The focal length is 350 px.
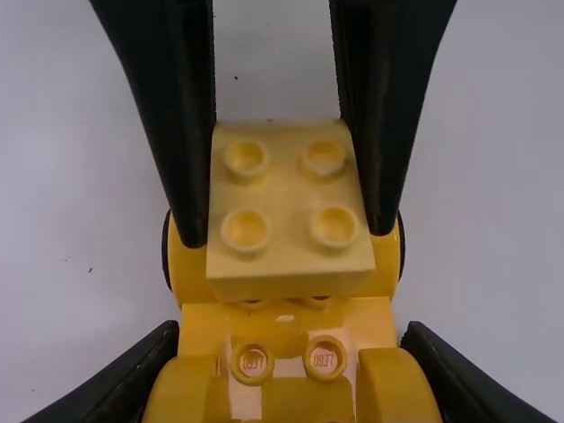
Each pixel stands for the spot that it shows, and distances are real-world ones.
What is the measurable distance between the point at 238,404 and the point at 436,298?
0.212 feet

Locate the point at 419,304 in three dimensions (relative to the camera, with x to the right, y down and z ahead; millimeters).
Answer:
(41, 28, 103)

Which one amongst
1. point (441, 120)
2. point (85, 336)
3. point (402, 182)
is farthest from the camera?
point (441, 120)

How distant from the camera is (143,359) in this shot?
7.1 cm

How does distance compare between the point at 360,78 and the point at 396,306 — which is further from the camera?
the point at 396,306

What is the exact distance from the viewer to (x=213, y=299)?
0.087 metres

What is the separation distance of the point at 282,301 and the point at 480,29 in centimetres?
16.0

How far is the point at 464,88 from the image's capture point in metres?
0.144

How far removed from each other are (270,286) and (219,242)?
0.014m

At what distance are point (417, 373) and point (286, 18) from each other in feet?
0.515

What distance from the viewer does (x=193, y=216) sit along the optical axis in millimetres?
70

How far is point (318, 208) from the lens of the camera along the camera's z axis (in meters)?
0.072

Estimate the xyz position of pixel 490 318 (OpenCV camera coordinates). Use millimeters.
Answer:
(62, 32, 101)

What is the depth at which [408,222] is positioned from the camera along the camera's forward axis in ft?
0.378

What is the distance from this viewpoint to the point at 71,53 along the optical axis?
0.152m

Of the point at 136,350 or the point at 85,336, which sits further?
the point at 85,336

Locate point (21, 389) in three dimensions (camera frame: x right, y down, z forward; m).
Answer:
(-0.069, 0.047, 0.093)

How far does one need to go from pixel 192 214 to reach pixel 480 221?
3.78 inches

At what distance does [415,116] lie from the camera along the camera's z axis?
0.203 feet

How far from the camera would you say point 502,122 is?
13.5 centimetres

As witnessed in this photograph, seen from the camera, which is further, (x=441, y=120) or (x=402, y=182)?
(x=441, y=120)

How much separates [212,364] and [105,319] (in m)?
0.045

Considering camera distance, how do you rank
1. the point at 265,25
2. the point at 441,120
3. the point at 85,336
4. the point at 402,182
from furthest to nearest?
the point at 265,25, the point at 441,120, the point at 85,336, the point at 402,182
